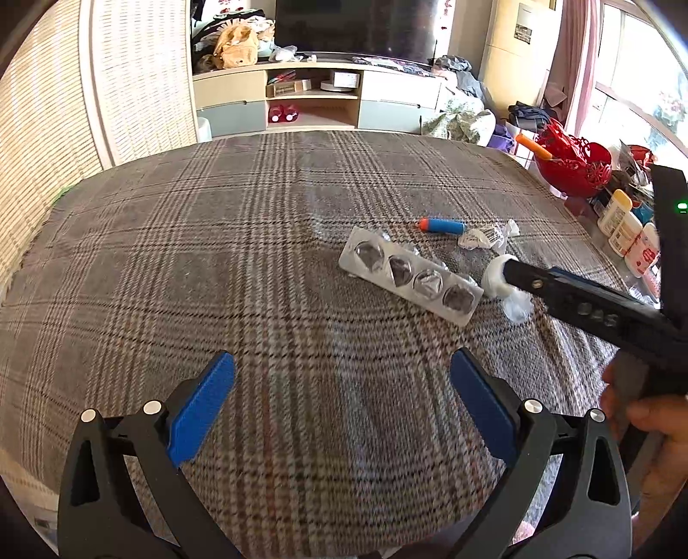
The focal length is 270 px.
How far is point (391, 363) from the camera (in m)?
0.161
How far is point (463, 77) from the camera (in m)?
1.260
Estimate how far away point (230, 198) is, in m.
0.264
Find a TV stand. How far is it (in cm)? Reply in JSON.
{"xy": [388, 99], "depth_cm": 119.9}
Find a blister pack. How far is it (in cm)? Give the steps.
Pixel: (395, 268)
Endpoints: (401, 296), (420, 257)
Apparent size = √((420 - 401)² + (296 - 257)²) = 43 px
True size ≈ 3.3 cm
Depth = focal length · true size / apparent size = 270 · 3.3 / 43 = 20.7 cm
